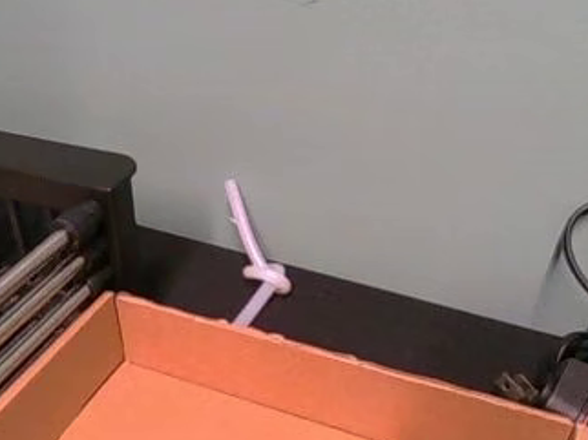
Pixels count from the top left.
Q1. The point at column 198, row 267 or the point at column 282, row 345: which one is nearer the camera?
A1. the point at column 282, row 345

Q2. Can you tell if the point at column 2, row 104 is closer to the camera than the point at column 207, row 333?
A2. no

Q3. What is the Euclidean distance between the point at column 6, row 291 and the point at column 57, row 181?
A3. 2.6 inches

